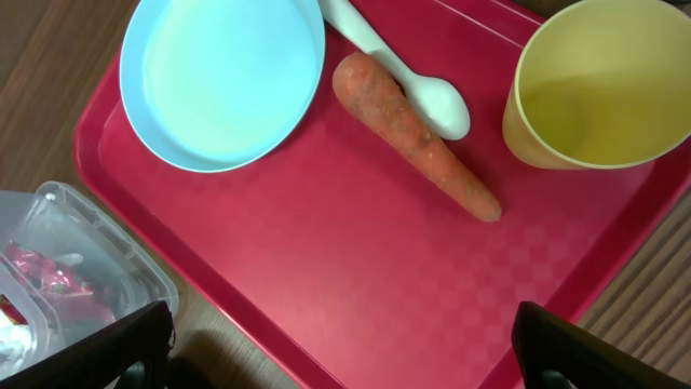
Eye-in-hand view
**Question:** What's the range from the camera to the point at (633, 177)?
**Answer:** about 8.6 in

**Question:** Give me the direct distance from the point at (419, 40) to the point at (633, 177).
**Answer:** about 6.6 in

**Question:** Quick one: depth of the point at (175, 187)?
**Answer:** about 11.9 in

